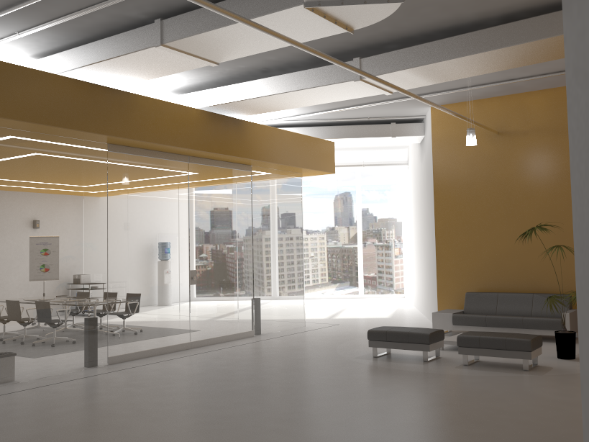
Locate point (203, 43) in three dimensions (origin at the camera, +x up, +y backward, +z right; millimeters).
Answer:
(2118, -7592, -1090)

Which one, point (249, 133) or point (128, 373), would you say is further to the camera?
point (249, 133)

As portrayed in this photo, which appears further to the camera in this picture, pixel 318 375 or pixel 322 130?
pixel 322 130

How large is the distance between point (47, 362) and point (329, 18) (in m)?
5.79

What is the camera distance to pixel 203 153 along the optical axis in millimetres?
10786

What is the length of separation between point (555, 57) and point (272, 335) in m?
7.03

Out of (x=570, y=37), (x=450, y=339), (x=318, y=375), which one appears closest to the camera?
(x=570, y=37)

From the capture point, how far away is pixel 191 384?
7908 millimetres

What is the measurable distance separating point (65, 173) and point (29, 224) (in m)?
0.91

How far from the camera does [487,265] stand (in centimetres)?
1226

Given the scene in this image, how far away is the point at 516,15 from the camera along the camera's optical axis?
793 cm

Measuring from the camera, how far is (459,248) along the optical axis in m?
12.6

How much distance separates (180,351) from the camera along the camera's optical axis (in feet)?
34.7

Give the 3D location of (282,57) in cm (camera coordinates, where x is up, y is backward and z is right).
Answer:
(244, -952, -17)

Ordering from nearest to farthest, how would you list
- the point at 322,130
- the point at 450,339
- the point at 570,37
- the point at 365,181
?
the point at 570,37 → the point at 450,339 → the point at 322,130 → the point at 365,181

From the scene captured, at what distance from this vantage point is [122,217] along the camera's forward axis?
32.1 feet

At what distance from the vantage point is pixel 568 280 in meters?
11.4

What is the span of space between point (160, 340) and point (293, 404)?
4153 millimetres

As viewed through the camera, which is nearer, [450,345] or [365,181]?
[450,345]

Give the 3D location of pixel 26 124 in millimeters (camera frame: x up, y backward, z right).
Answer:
(1221, -8121, -3407)

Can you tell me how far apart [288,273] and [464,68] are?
6107 millimetres

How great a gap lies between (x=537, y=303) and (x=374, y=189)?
10232 millimetres

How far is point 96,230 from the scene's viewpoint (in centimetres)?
937
